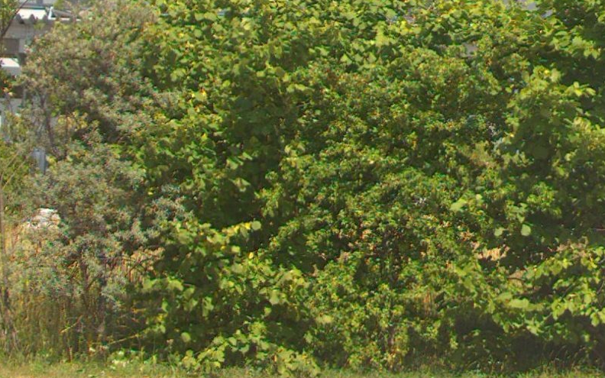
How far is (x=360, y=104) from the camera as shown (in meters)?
17.5

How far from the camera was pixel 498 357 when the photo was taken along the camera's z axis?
18162 mm

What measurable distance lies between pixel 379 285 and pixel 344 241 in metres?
0.38

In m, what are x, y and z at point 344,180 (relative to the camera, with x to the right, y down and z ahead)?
(0.28, -0.05, 17.55)

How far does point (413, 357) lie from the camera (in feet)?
57.7

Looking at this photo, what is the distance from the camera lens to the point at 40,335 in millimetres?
18315

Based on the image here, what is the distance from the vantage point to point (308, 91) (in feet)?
55.6

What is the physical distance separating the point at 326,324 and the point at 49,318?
2.15 meters

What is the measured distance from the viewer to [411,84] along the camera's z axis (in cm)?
1769

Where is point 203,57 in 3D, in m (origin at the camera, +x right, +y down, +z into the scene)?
(-0.67, -0.88, 17.79)

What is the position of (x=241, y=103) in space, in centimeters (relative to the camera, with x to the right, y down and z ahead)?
(-41, -57, 1764)

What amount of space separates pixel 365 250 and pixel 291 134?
1.28 m

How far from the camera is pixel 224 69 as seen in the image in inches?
700

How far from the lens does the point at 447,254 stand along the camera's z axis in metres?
17.6

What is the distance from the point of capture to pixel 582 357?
18.5m

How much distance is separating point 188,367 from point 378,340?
4.22 feet

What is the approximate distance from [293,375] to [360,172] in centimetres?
143

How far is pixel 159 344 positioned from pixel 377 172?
89.8 inches
